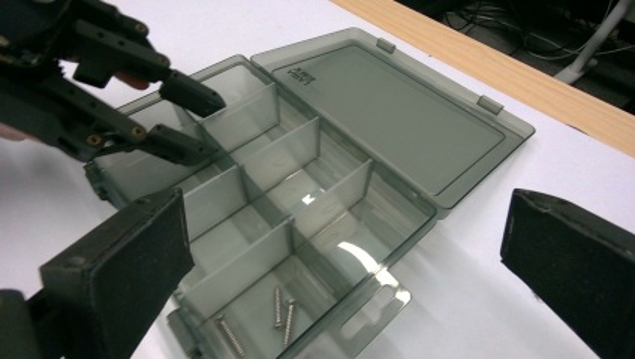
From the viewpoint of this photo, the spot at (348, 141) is 20.8 centimeters away.
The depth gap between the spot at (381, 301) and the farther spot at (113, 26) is 3.1 centimeters.
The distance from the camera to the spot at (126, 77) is 20.4 centimeters.
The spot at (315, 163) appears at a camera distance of 24.6 centimeters.
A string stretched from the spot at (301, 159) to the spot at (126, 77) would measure 12.5 centimeters.
